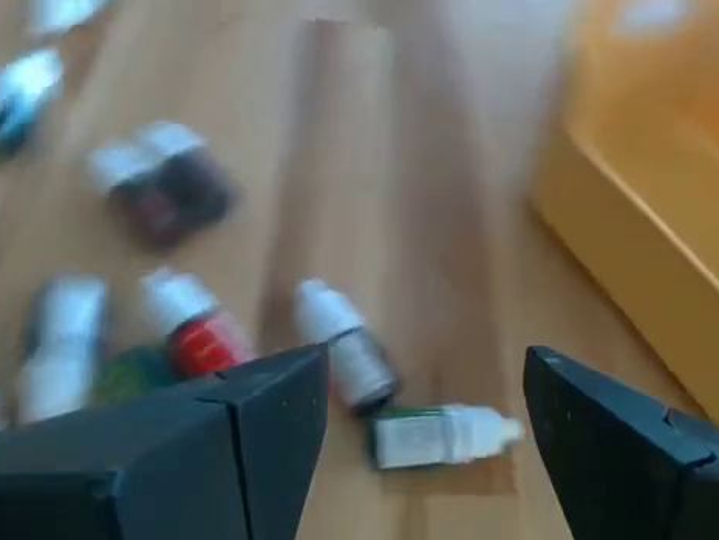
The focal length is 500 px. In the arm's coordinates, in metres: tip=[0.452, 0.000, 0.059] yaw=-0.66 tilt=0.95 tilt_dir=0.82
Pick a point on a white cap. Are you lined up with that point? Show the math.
White cap: pixel (327, 316)
Where the gripper would land if lowered straight down: (403, 428)
Error right in the picture ≈ -0.025 m
Error up in the picture ≈ 0.036 m
Picture right, in the arm's axes = (cos(yaw), sin(yaw)) = (cos(-0.66), sin(-0.66)) = (0.790, -0.613)
Picture up, in the arm's axes = (-sin(yaw), cos(yaw)) = (0.613, 0.790)
Move = error right × picture right + error up × picture up = -0.025 × (0.790, -0.613) + 0.036 × (0.613, 0.790) = (0.002, 0.044) m
New position = tip + move = (0.452, 0.000) + (0.002, 0.044) = (0.454, 0.044) m
Distance to move = √(0.002² + 0.044²) = 0.044 m
Lined up (within 0.02 m)? 0.044 ≥ 0.02, so no
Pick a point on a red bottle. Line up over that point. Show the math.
Red bottle: pixel (207, 339)
Where the gripper would land if lowered straight down: (403, 428)
Error right in the picture ≈ -0.060 m
Error up in the picture ≈ 0.024 m
Picture right, in the arm's axes = (cos(yaw), sin(yaw)) = (cos(-0.66), sin(-0.66)) = (0.790, -0.613)
Picture up, in the arm's axes = (-sin(yaw), cos(yaw)) = (0.613, 0.790)
Move = error right × picture right + error up × picture up = -0.060 × (0.790, -0.613) + 0.024 × (0.613, 0.790) = (-0.033, 0.056) m
New position = tip + move = (0.452, 0.000) + (-0.033, 0.056) = (0.419, 0.056) m
Distance to move = √((-0.033)² + 0.056²) = 0.065 m
Lined up before the move (within 0.02 m)? 0.065 ≥ 0.02, so no
